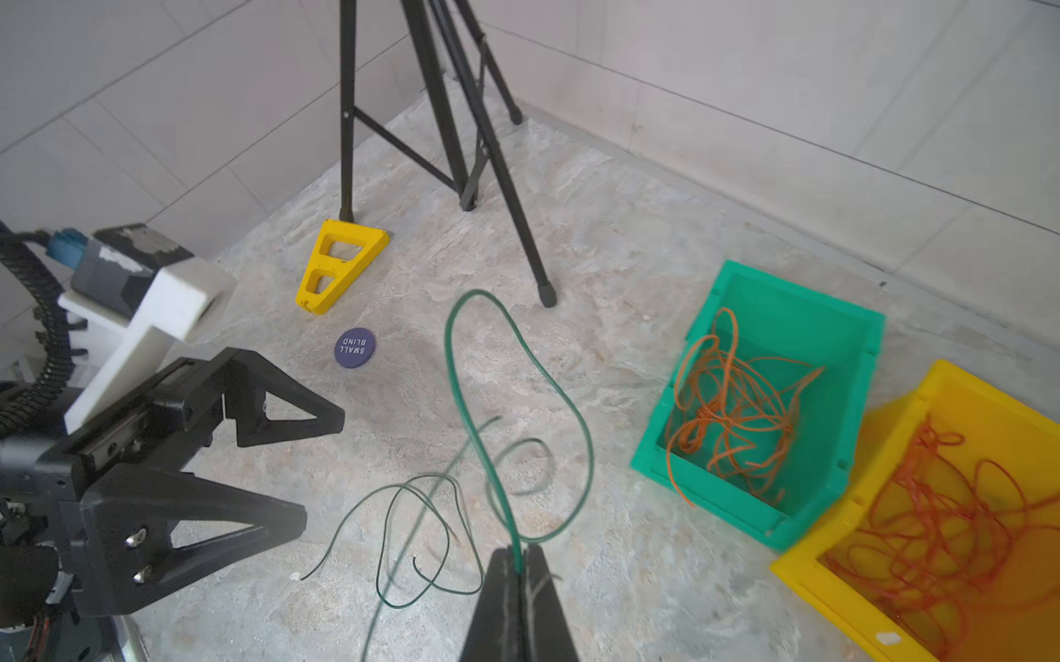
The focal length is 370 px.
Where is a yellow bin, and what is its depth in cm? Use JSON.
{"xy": [945, 390], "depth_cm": 27.0}
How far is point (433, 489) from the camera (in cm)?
36.0
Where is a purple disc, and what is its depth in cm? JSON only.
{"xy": [354, 348], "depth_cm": 43.8}
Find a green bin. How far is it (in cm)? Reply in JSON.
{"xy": [804, 299], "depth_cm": 30.4}
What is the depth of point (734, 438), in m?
0.34
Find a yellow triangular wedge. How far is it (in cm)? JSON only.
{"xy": [338, 263], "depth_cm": 48.3}
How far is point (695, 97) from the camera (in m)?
0.43
